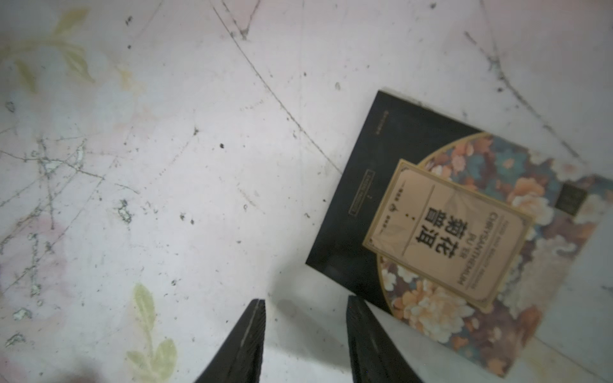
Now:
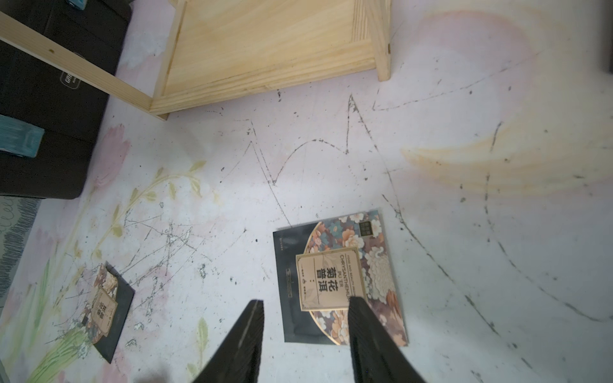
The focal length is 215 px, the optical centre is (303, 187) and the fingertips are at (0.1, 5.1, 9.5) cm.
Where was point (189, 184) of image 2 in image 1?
[62, 59]
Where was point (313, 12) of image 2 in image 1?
out of view
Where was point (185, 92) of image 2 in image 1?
out of view
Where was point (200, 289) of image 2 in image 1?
[126, 241]
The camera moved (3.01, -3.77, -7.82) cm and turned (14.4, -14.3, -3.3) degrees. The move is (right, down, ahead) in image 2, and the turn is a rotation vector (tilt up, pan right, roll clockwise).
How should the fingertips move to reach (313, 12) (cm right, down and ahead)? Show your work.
Same point in image 1: out of view, so can't triangulate
Depth by eye ≈ 19.6 cm
Right of the camera ≈ 0.9 cm
Down from the camera ≈ -14.9 cm
From the fingertips = (right, down, depth) − fingertips = (0.9, -14.9, 19.6) − (0.1, 5.1, 9.5) = (0.8, -20.0, 10.1) cm
Between the fingers? no
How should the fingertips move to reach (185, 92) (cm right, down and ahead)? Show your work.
Same point in image 1: out of view, so can't triangulate
Depth by eye ≈ 25.7 cm
Right of the camera ≈ -14.2 cm
Down from the camera ≈ -10.6 cm
From the fingertips = (right, down, depth) − fingertips = (-14.2, -10.6, 25.7) − (0.1, 5.1, 9.5) = (-14.3, -15.7, 16.2) cm
Between the fingers? no
